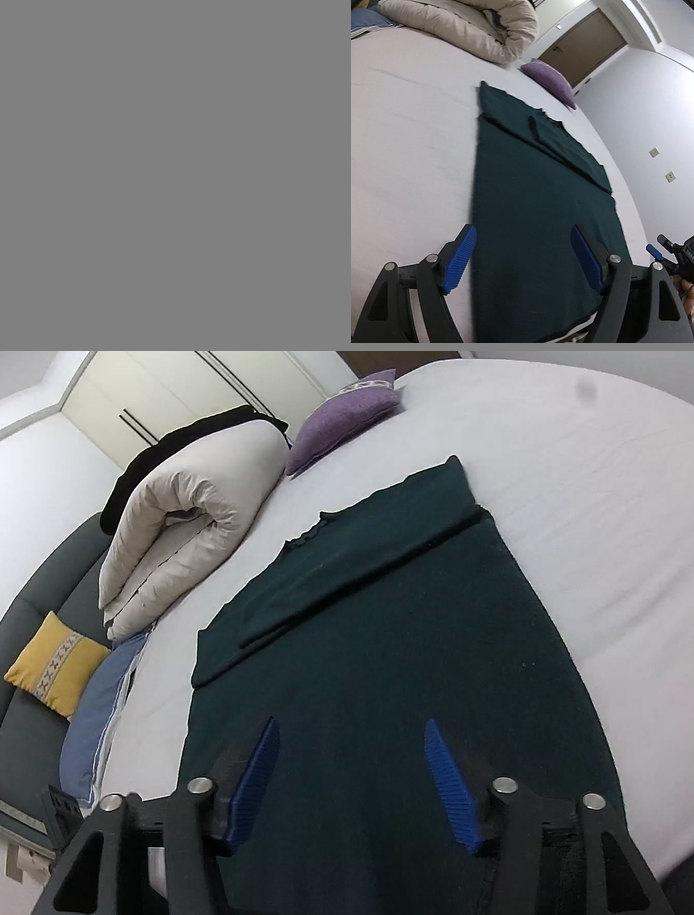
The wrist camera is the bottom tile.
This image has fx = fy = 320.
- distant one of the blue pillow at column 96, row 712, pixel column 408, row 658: blue pillow at column 96, row 712
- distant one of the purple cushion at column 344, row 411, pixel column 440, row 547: purple cushion at column 344, row 411
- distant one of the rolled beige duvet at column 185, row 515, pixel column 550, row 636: rolled beige duvet at column 185, row 515
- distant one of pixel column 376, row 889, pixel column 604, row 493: pixel column 604, row 493
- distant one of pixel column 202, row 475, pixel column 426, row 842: pixel column 202, row 475
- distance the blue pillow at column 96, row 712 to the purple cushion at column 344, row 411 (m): 1.33
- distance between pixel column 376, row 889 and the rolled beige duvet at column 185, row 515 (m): 1.05
